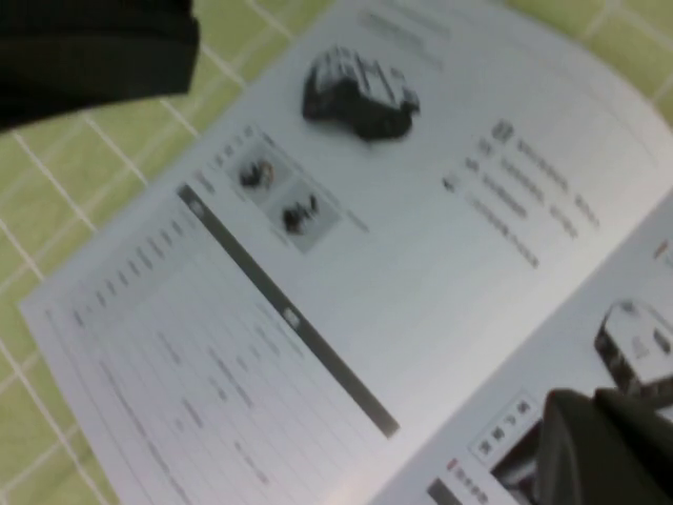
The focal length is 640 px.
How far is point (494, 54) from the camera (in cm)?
32.8
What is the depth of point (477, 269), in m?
0.288
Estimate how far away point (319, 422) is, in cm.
28.6
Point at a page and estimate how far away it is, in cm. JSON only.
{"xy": [274, 326], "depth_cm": 30.8}
